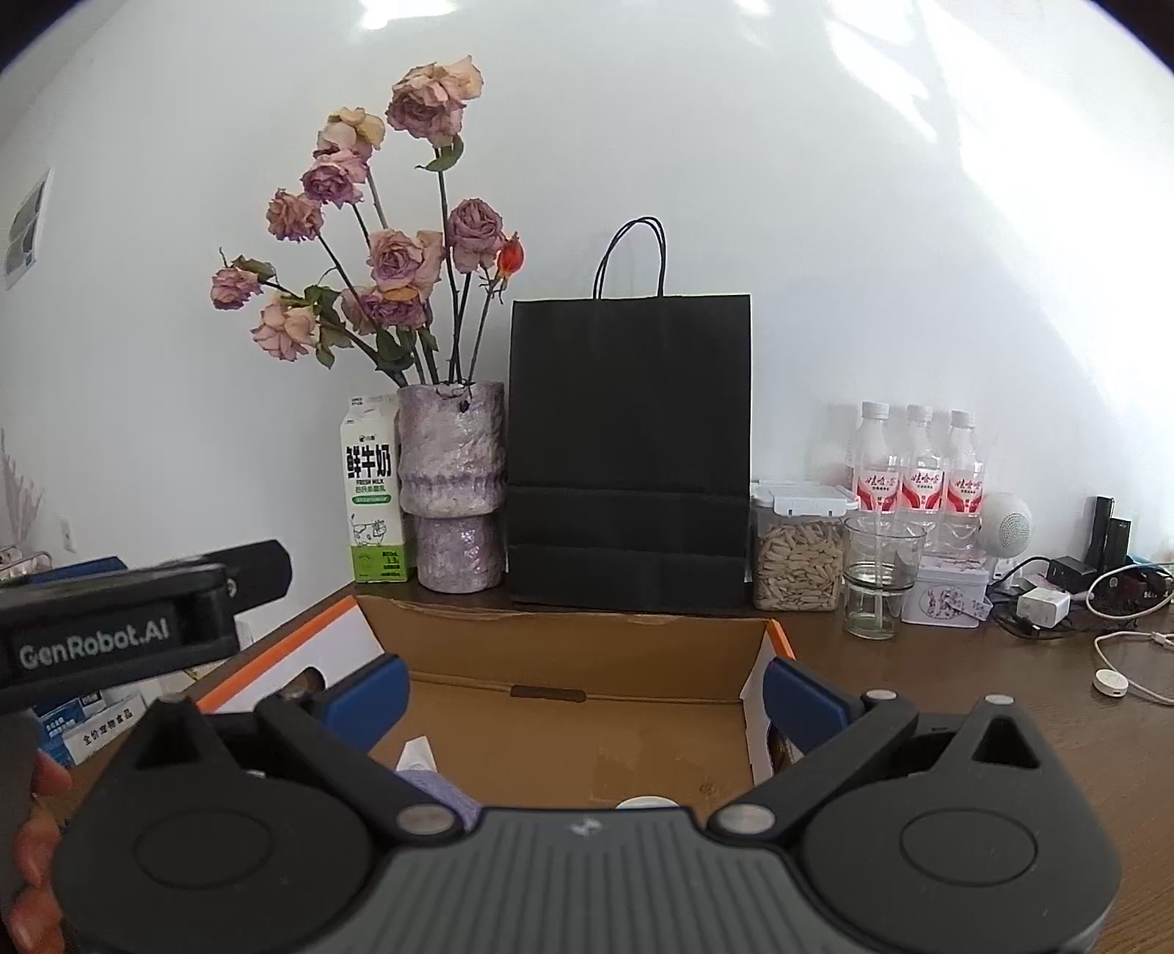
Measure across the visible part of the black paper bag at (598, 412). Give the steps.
Actual span ≈ 24.9 cm
Opposite edges: (508, 411), (749, 416)
Span in the image = √((749 − 508)² + (416 − 411)²) = 241 px
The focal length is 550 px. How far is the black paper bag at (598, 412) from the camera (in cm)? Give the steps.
Distance = focal length × actual span ÷ span in the image = 550 × 24.9 ÷ 241 = 56.8 cm
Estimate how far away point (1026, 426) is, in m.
0.543
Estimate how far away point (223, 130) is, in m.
0.645
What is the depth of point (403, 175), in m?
0.624
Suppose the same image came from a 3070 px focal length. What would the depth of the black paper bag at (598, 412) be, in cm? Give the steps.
Distance = focal length × actual span ÷ span in the image = 3070 × 24.9 ÷ 241 = 317.2 cm
